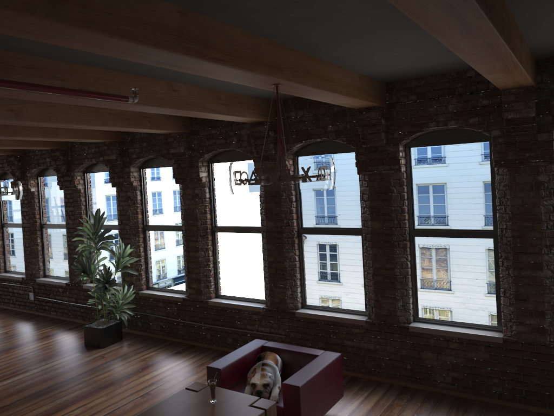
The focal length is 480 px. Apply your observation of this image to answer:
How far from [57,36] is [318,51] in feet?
6.87

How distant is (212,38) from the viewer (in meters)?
2.85

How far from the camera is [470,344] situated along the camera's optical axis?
16.4 ft

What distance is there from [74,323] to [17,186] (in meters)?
3.54

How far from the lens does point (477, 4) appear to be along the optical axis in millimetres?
2075

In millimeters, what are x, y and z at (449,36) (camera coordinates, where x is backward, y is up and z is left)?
(-2539, 793, -913)

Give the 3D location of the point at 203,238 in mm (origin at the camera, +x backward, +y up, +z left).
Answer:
(-6979, -768, 1068)

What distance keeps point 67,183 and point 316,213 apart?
4907 mm

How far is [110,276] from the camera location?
23.9ft

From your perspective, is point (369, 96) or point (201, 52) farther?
point (369, 96)

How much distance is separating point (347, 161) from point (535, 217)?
214 cm

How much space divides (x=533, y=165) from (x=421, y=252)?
1.49 metres

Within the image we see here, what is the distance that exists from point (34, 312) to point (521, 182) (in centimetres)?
890

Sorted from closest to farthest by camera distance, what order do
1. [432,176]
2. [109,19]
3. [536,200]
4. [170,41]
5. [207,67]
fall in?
[109,19]
[170,41]
[207,67]
[536,200]
[432,176]

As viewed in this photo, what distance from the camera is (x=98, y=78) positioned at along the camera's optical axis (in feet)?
12.8

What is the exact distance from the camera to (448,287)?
525 cm

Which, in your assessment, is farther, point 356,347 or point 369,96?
point 356,347

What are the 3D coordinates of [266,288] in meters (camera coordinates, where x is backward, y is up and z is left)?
(-6.40, -1.37, 0.13)

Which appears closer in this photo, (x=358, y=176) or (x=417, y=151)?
(x=417, y=151)

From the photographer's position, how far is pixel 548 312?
181 inches

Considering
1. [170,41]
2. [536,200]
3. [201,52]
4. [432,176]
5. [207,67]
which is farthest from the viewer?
[432,176]

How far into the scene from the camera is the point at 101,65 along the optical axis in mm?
3813

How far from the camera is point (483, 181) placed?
5026mm
